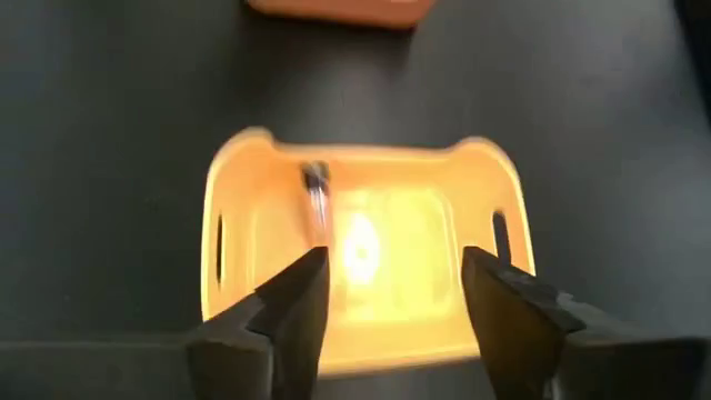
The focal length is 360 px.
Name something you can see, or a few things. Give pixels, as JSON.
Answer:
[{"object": "small yellow tray", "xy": [239, 167]}]

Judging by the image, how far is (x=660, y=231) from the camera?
0.275 meters

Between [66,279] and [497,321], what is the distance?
226mm

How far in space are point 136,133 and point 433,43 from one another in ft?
0.769

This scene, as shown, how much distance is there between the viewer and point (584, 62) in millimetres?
329

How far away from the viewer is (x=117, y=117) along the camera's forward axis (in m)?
0.227

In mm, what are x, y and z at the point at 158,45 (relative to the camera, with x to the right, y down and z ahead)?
(-140, -108, 246)

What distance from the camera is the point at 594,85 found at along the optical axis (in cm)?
32.1

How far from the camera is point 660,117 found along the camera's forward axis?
32.4cm

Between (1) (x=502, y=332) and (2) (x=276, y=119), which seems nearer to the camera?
(1) (x=502, y=332)

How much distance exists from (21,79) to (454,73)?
300 millimetres

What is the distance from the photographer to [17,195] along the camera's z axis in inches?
8.09

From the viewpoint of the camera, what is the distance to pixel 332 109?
257 mm

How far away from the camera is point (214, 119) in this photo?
0.236m

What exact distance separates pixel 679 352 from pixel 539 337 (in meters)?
0.027

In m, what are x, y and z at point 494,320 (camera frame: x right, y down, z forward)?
(0.031, 0.027, 0.081)

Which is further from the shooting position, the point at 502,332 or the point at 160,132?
the point at 160,132

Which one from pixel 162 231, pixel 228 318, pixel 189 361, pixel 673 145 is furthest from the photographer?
pixel 673 145
